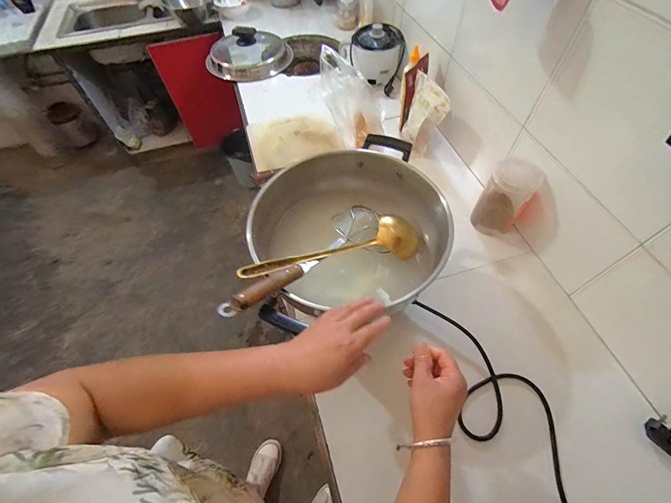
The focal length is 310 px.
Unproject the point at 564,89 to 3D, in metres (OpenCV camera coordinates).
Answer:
(0.430, -0.303, 0.590)

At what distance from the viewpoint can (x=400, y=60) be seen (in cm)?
109.1

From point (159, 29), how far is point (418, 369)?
1.859m

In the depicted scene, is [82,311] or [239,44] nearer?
[239,44]

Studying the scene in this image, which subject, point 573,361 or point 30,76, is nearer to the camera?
point 573,361

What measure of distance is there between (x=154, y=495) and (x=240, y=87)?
1.268 m

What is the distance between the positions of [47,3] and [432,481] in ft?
7.939

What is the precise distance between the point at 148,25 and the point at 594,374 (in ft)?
6.935

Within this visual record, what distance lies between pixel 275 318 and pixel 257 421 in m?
1.037

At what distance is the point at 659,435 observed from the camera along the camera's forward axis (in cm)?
53.3

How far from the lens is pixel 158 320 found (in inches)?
59.81

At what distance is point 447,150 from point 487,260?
1.176 feet

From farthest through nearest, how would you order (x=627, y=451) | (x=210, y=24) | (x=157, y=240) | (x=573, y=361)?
1. (x=157, y=240)
2. (x=210, y=24)
3. (x=573, y=361)
4. (x=627, y=451)

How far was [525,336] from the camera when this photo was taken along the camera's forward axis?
0.751 m

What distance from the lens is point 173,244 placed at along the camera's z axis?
1.792 meters

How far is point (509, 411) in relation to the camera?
56.8cm

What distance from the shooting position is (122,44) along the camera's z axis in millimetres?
1490

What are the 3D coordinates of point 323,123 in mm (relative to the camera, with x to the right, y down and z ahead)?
(-40, -424, 1041)

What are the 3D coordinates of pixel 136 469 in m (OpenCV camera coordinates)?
(-0.159, 0.174, 0.250)

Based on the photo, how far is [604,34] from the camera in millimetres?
515

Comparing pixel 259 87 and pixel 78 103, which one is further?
pixel 78 103

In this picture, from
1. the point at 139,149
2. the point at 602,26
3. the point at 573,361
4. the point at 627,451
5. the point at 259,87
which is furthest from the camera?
the point at 139,149

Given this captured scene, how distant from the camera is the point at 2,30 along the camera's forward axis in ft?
4.988
